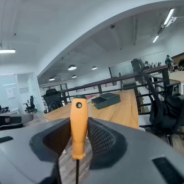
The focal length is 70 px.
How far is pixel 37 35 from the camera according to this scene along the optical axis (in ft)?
5.017

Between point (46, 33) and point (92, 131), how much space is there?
10.388 ft

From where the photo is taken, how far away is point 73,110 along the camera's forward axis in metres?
0.101

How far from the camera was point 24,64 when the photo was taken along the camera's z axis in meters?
2.271

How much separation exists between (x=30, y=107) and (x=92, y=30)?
5474 millimetres

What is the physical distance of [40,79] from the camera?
4.613 meters

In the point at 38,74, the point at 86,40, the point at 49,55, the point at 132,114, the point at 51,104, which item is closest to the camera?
the point at 132,114

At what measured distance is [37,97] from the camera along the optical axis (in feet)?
9.991

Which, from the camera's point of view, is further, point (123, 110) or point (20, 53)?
point (20, 53)

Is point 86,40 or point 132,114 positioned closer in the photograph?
point 132,114

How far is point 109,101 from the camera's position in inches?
26.67

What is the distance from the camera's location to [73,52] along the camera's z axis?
403.7cm

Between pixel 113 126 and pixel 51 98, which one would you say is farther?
pixel 51 98

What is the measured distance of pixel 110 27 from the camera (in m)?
1.911

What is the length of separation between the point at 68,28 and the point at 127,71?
5662 mm

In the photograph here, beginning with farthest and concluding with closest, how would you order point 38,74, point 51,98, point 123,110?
point 38,74
point 51,98
point 123,110

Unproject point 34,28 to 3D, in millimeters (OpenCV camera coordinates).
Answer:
(-1859, -2114, 1199)

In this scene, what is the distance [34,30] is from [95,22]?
2.159 metres

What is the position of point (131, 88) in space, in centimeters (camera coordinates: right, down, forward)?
(71.8, -4.6, 119.6)

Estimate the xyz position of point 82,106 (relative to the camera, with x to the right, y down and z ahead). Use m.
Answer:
(-0.015, 0.023, 0.103)

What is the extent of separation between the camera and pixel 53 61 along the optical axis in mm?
2068

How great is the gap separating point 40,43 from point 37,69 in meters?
1.410

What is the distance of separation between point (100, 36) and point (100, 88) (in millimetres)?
3515
